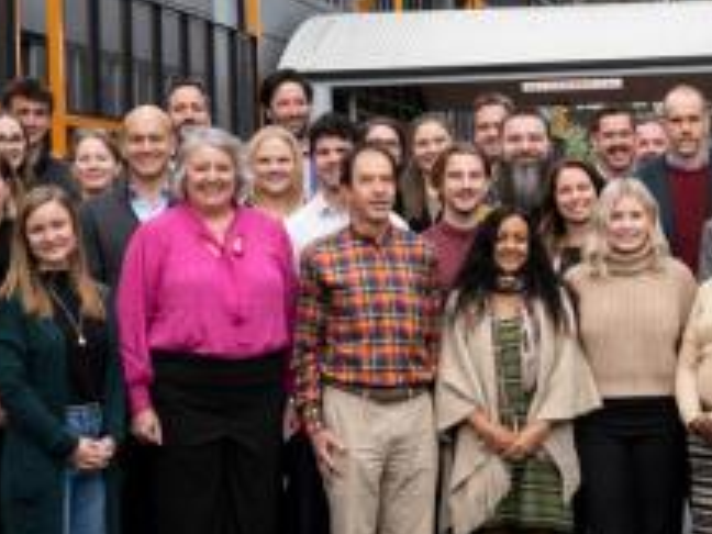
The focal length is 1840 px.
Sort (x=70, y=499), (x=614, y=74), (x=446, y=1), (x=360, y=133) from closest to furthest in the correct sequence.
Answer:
(x=70, y=499) → (x=360, y=133) → (x=614, y=74) → (x=446, y=1)

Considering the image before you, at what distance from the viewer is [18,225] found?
600 centimetres

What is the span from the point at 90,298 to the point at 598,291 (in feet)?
5.80

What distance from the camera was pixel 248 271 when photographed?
626 cm

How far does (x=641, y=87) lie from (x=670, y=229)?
23.2 metres

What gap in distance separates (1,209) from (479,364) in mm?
1722

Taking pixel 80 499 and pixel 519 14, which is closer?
pixel 80 499

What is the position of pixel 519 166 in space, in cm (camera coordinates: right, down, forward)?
(62, -38, 708)

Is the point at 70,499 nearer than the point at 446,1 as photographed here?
Yes

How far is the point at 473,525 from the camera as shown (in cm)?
630

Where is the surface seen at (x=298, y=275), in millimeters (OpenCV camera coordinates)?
(-206, 30, 6561)

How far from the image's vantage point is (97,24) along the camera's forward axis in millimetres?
23151

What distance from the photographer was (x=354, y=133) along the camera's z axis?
7781 millimetres

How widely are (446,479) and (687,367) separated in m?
0.92

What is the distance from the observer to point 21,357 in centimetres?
593

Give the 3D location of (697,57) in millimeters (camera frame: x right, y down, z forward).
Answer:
(5115, -3136, 27821)

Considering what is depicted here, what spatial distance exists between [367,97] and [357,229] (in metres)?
25.8

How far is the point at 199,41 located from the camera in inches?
1089

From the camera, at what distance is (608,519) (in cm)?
638

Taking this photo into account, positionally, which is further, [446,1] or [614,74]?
[446,1]

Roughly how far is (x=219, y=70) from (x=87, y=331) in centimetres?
2271

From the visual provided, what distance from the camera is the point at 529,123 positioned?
24.8ft

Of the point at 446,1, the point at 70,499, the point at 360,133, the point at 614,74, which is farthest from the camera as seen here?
the point at 446,1
